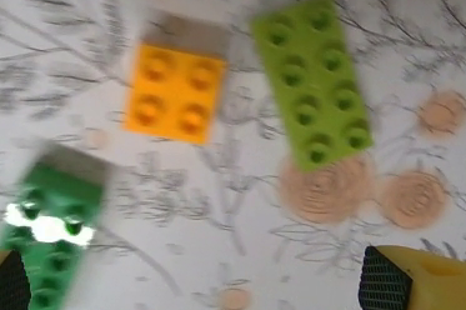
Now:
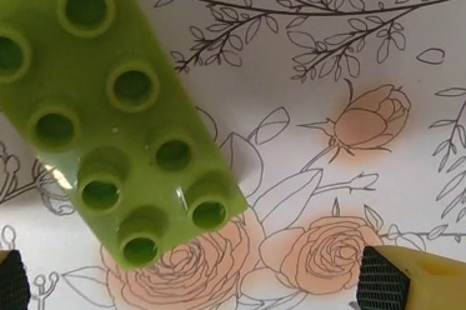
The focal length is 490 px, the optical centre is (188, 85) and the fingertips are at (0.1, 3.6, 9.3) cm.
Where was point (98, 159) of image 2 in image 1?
[308, 96]
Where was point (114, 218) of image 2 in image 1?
[308, 134]
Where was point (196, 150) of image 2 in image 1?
[356, 103]
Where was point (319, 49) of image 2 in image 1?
[418, 65]
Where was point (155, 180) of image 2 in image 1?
[333, 116]
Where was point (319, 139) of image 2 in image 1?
[413, 118]
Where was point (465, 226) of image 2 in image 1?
out of view
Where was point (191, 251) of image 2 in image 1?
[331, 178]
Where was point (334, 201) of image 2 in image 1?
[418, 161]
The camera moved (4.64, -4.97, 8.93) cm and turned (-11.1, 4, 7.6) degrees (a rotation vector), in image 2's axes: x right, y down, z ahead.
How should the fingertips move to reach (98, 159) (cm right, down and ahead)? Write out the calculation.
Same point in image 1: (308, 96)
Lens distortion: small
With the camera's turn undone = (308, 96) rotated by (11.1, -4, -7.6) degrees = (268, -13)
Disparity in y = -13 - 159 = -172 px
Pixels from centre = -13 - 85 = -98 px
Depth = (focal length * move down - pixels from centre * move ahead) / disparity = (490 * (-4.97) - (-98) * 8.93) / (-172) = (-2435.3 - (-875.14)) / (-172) = -1560.16 / (-172) = 9.1 cm
Right of the camera = (x - centre x) * depth / focal length = (98 - 188) * 9.1 / 490 = -1.7 cm
Down from the camera = (y - centre y) * depth / focal length = (159 - 85) * 9.1 / 490 = 1.4 cm
From the fingertips = (right, down, depth) - fingertips = (-1.7, 1.4, 9.1) - (0.1, 3.6, 9.3) = (-1.8, -2.2, -0.2) cm
If I closed now, would that point be between the fingertips? no
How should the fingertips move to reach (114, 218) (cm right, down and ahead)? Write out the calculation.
Same point in image 1: (308, 134)
Lens distortion: small
With the camera's turn undone = (308, 134) rotated by (11.1, -4, -7.6) degrees = (272, 25)
Disparity in y = 25 - 218 = -193 px
Pixels from centre = 25 - 85 = -60 px
Depth = (focal length * move down - pixels from centre * move ahead) / disparity = (490 * (-4.97) - (-60) * 8.93) / (-193) = (-2435.3 - (-535.8)) / (-193) = -1899.5 / (-193) = 9.8 cm
Right of the camera = (x - centre x) * depth / focal length = (114 - 188) * 9.8 / 490 = -1.5 cm
Down from the camera = (y - centre y) * depth / focal length = (218 - 85) * 9.8 / 490 = 2.7 cm
From the fingertips = (right, down, depth) - fingertips = (-1.5, 2.7, 9.8) - (0.1, 3.6, 9.3) = (-1.6, -0.9, 0.5) cm
If I closed now, would that point be between the fingertips? maybe
